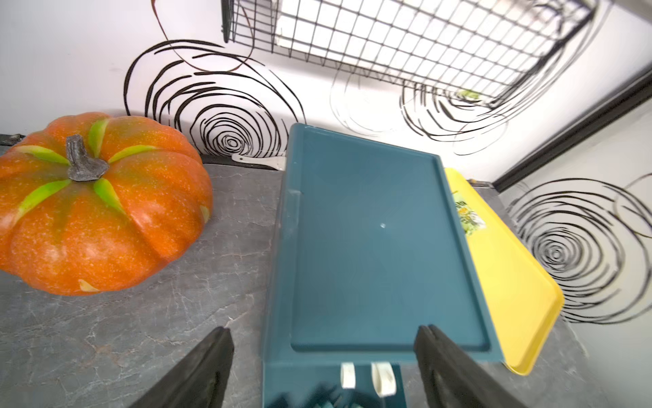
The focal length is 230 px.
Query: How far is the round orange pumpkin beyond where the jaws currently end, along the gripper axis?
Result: The round orange pumpkin lies ahead of the gripper tips, along the gripper axis, by 16.4 cm.
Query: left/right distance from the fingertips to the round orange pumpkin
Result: For the fingers to line up with the round orange pumpkin, the hand should shift 23.2 cm left.
